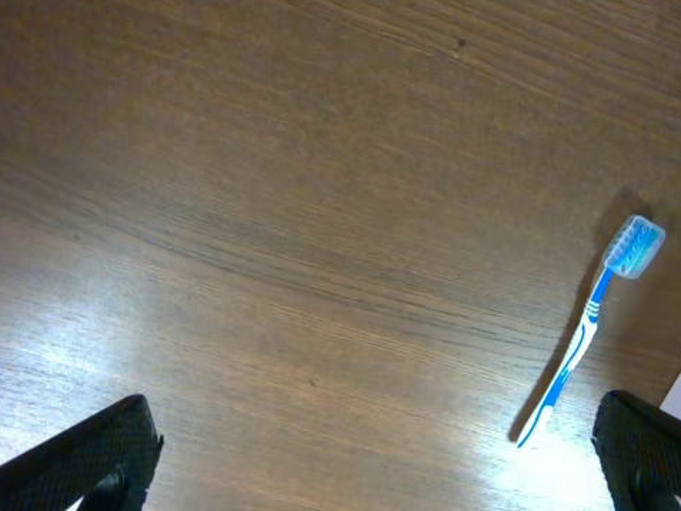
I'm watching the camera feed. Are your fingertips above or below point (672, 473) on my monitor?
above
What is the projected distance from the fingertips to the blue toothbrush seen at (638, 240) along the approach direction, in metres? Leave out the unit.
0.182
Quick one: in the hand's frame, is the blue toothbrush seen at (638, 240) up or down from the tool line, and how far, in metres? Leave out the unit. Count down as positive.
0.042
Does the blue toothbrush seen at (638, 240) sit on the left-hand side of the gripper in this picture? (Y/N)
N
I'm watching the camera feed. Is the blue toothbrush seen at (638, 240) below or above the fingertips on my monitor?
above
